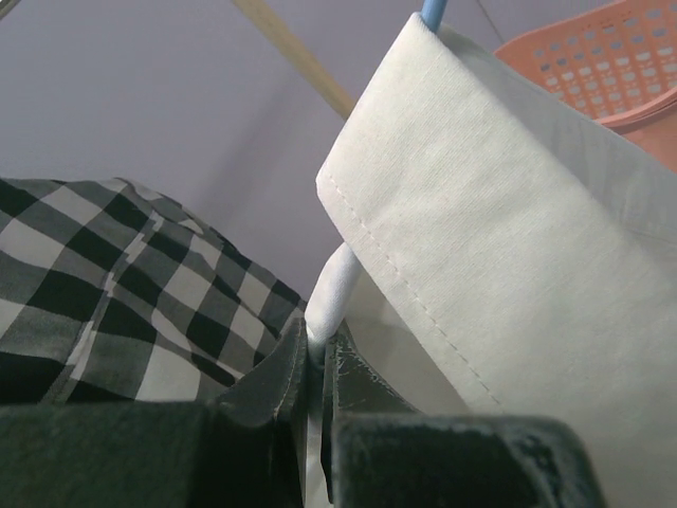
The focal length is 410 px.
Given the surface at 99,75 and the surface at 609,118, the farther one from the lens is the surface at 99,75.
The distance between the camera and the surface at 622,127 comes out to 13.4 inches.
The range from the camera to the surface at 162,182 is 23.4 inches.
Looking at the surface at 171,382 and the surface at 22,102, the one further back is the surface at 22,102.
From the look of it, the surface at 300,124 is 26.5 inches from the camera.
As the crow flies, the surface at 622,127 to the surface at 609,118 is 0.6 inches.
